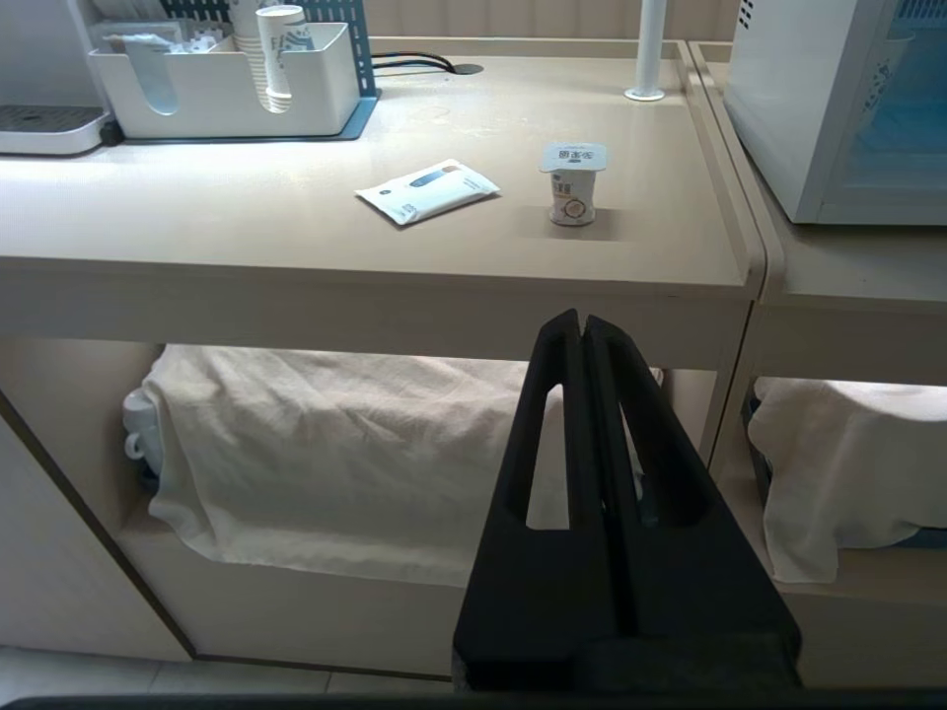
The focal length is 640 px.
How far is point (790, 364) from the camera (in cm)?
60.6
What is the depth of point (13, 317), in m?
0.66
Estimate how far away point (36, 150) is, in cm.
77.7
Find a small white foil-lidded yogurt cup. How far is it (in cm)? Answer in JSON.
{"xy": [571, 161], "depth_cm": 60.3}
